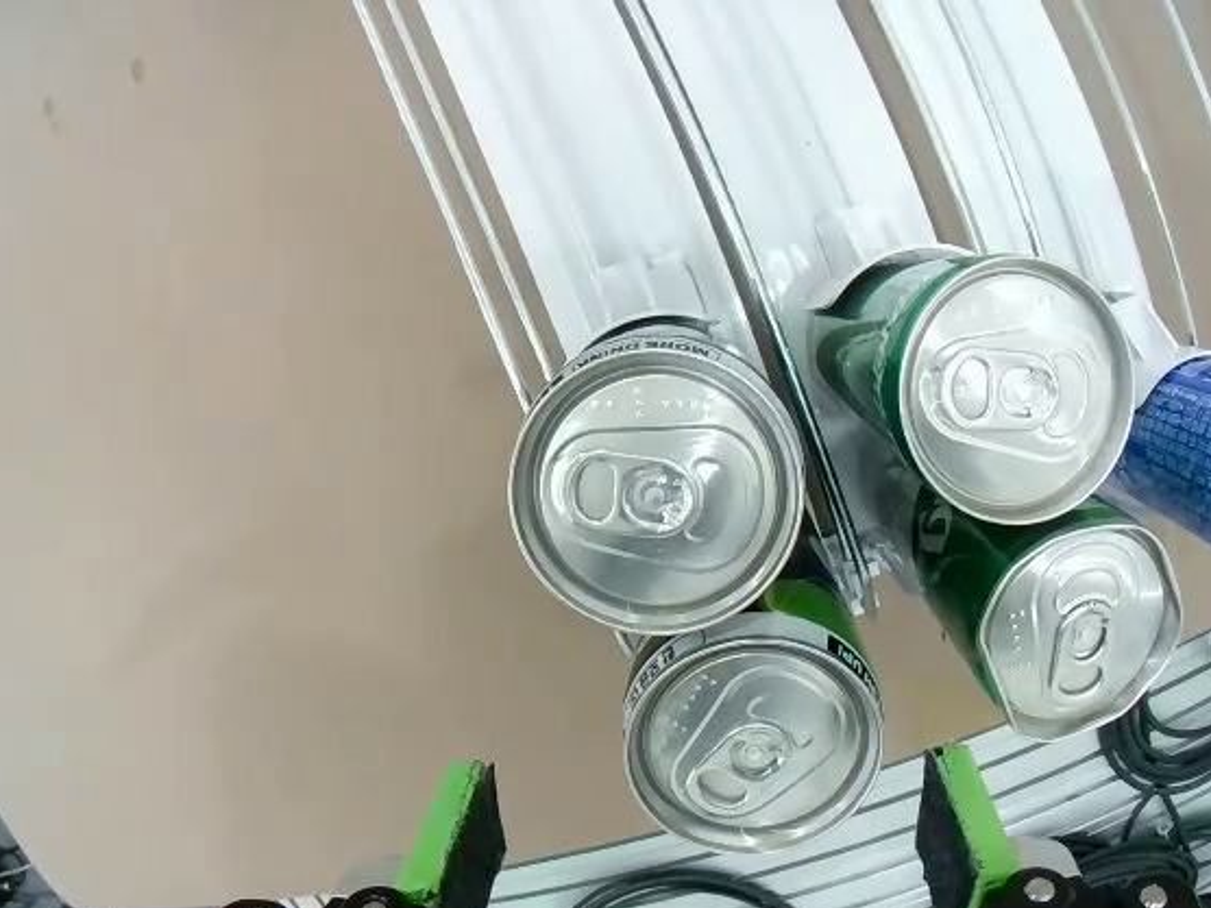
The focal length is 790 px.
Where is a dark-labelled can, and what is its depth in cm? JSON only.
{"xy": [754, 717], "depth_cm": 15.3}
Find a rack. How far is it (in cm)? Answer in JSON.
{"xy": [702, 157], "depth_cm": 24.8}
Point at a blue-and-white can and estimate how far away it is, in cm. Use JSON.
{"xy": [1205, 451], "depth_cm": 15.7}
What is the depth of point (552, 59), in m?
0.243
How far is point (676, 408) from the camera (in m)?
0.137
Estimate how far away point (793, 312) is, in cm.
25.9
